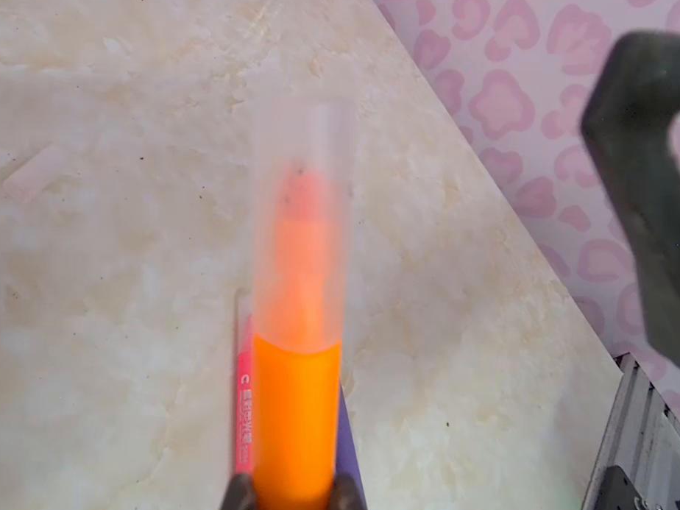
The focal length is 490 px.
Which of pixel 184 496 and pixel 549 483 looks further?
pixel 549 483

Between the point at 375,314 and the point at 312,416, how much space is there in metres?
0.329

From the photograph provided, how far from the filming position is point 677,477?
0.625 metres

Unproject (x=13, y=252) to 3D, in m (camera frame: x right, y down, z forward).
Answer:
(-0.169, -0.001, 0.239)

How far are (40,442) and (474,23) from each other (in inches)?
27.35

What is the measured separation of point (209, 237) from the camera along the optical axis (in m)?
0.328

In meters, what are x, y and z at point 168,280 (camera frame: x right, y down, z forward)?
(-0.106, 0.014, 0.292)

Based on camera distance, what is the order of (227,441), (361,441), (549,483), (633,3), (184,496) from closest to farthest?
(184,496) → (227,441) → (361,441) → (549,483) → (633,3)

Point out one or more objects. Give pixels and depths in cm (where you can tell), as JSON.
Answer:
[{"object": "pen cap", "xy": [304, 207]}, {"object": "orange pen", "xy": [296, 414], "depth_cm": 7.8}]

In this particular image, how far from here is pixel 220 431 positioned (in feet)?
0.906

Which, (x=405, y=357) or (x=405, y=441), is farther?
(x=405, y=357)

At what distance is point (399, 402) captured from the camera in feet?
1.248

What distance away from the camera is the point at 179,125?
0.353m

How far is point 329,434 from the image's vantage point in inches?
3.23

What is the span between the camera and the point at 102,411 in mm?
239

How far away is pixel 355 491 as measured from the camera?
0.085m

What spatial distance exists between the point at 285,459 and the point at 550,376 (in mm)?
522

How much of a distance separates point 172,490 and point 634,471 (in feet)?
1.668
